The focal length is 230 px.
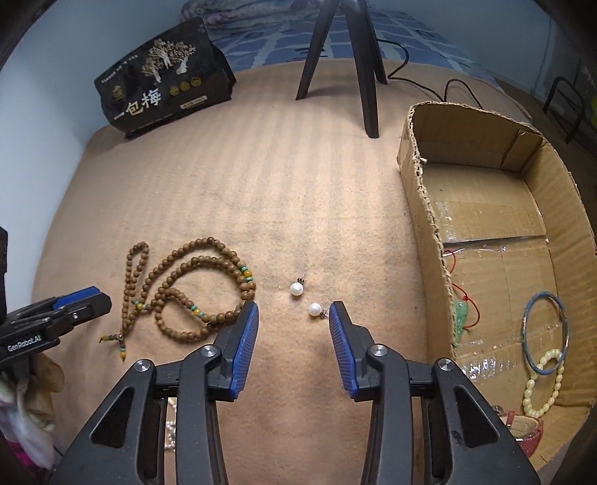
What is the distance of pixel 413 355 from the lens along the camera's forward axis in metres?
0.122

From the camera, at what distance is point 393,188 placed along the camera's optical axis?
0.173 meters

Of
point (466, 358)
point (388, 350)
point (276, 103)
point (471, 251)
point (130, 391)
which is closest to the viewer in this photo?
point (130, 391)

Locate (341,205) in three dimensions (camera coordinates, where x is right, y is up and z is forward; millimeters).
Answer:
(38, 34, 176)

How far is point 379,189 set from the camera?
17.6cm

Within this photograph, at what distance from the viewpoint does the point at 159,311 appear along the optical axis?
0.547 ft

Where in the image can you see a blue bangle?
(546, 331)

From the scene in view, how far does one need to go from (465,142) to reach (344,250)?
0.475 feet

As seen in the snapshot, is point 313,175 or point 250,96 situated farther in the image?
point 250,96

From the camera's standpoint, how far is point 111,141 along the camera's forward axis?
0.352 meters

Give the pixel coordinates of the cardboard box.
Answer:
(421,208)

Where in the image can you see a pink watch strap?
(526, 428)

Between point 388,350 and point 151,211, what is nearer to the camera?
point 388,350

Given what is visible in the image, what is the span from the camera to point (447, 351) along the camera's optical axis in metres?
0.075

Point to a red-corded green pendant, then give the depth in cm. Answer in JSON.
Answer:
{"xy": [460, 313], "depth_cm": 11.6}

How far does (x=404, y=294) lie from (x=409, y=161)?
0.283 feet

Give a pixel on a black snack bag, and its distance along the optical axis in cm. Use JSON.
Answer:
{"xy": [163, 78], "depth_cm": 23.6}

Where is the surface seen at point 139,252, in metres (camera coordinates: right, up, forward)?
(-0.161, -0.005, 0.201)

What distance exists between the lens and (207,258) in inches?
6.90

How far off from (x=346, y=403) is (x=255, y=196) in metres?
0.177

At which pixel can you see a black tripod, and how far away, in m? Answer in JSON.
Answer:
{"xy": [358, 63], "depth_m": 0.163}

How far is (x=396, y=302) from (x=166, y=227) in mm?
214

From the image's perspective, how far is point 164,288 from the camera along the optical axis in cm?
17.5
